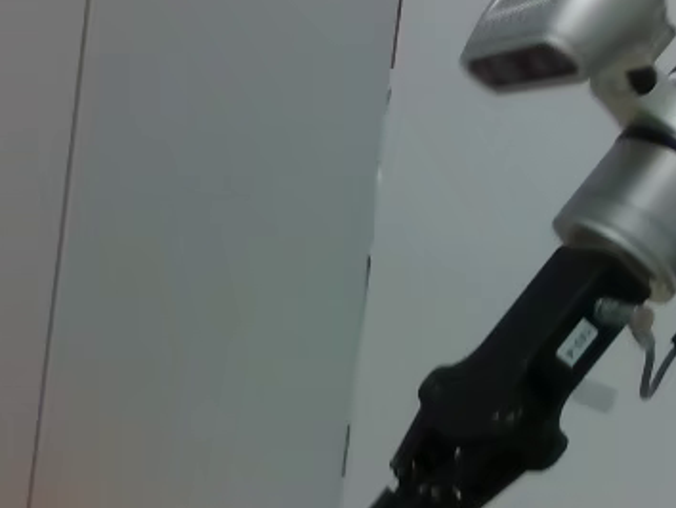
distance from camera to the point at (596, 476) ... 90.6 centimetres
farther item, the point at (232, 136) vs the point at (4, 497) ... the point at (232, 136)
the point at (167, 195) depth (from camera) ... 71.4 centimetres
